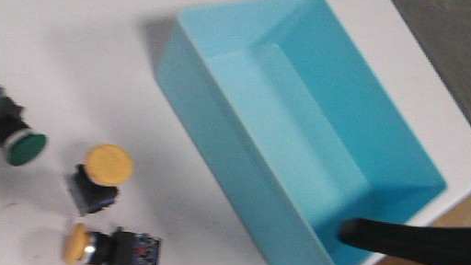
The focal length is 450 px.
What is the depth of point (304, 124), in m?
0.622
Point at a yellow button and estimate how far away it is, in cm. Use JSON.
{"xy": [109, 166], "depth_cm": 38.5}
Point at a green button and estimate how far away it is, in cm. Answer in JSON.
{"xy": [27, 147], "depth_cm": 40.1}
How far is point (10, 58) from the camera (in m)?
0.451
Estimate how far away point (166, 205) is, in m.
0.477
